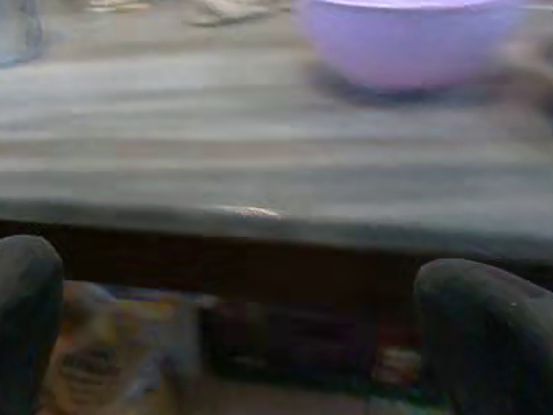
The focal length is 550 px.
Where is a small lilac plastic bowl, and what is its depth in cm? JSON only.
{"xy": [446, 40], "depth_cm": 27.8}
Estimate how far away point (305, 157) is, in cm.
29.0
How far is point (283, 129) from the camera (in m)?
0.316
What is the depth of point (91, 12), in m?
0.557
